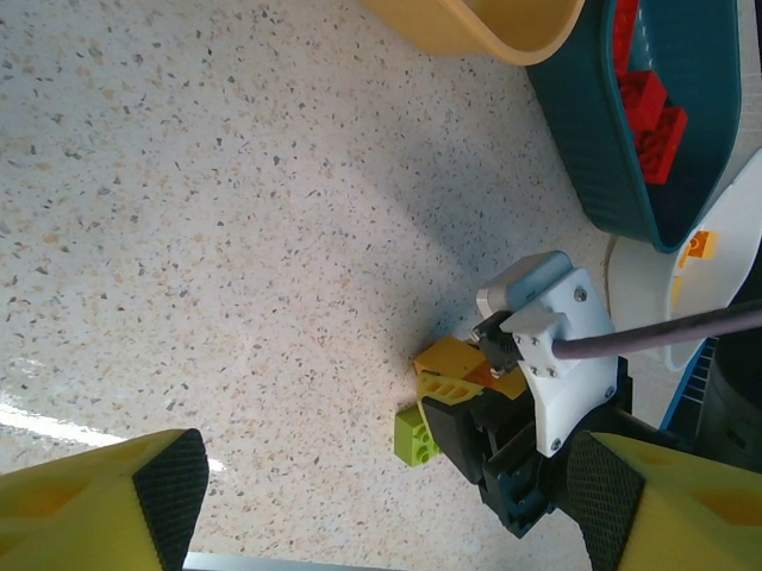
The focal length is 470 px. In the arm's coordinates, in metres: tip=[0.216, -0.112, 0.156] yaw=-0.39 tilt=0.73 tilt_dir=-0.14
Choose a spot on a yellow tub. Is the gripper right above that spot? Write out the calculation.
Yellow tub: pixel (522, 32)
Going straight down, the gripper lands at: (168, 287)
Offset right in the image: about 0.173 m
Offset up in the image: about 0.113 m
Image right, in the arm's axes = (cos(yaw), sin(yaw)) = (cos(-0.39), sin(-0.39)) = (0.925, -0.380)
Image up, in the arm's axes = (-sin(yaw), cos(yaw)) = (0.380, 0.925)
Move = offset right * image right + offset up * image up = 0.173 * (0.925, -0.380) + 0.113 * (0.380, 0.925) = (0.203, 0.039) m
New position = tip + move = (0.216, -0.112) + (0.203, 0.039) = (0.419, -0.073) m
Distance to move = sqrt(0.203^2 + 0.039^2) = 0.207 m
Lined up (within 0.02 m)? 0.207 >= 0.02, so no
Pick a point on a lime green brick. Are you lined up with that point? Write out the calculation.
Lime green brick: pixel (417, 449)
Going straight down, the gripper lands at: (168, 287)
Offset right in the image: about 0.132 m
Offset up in the image: about -0.134 m
Image right, in the arm's axes = (cos(yaw), sin(yaw)) = (cos(-0.39), sin(-0.39)) = (0.925, -0.380)
Image up, in the arm's axes = (-sin(yaw), cos(yaw)) = (0.380, 0.925)
Move = offset right * image right + offset up * image up = 0.132 * (0.925, -0.380) + (-0.134) * (0.380, 0.925) = (0.071, -0.174) m
New position = tip + move = (0.216, -0.112) + (0.071, -0.174) = (0.287, -0.286) m
Distance to move = sqrt(0.071^2 + (-0.174)^2) = 0.188 m
Lined up (within 0.02 m)? 0.188 >= 0.02, so no
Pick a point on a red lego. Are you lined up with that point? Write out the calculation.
Red lego: pixel (641, 89)
Going straight down, the gripper lands at: (168, 287)
Offset right in the image: about 0.348 m
Offset up in the image: about 0.097 m
Image right, in the arm's axes = (cos(yaw), sin(yaw)) = (cos(-0.39), sin(-0.39)) = (0.925, -0.380)
Image up, in the arm's axes = (-sin(yaw), cos(yaw)) = (0.380, 0.925)
Move = offset right * image right + offset up * image up = 0.348 * (0.925, -0.380) + 0.097 * (0.380, 0.925) = (0.359, -0.043) m
New position = tip + move = (0.216, -0.112) + (0.359, -0.043) = (0.575, -0.155) m
Distance to move = sqrt(0.359^2 + (-0.043)^2) = 0.362 m
Lined up (within 0.02 m)? 0.362 >= 0.02, so no
